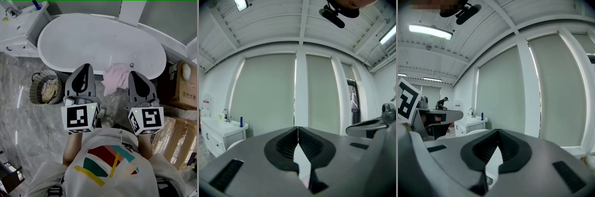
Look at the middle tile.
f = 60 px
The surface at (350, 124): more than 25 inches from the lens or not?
Yes
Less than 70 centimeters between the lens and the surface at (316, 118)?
No
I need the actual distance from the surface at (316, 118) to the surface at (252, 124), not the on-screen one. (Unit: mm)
Approx. 1225 millimeters
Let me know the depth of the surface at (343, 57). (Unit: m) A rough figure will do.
Approx. 1.23 meters
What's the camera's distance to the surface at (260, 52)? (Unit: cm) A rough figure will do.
Approx. 116 centimeters
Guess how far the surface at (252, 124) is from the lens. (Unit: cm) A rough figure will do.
Approx. 90 centimeters
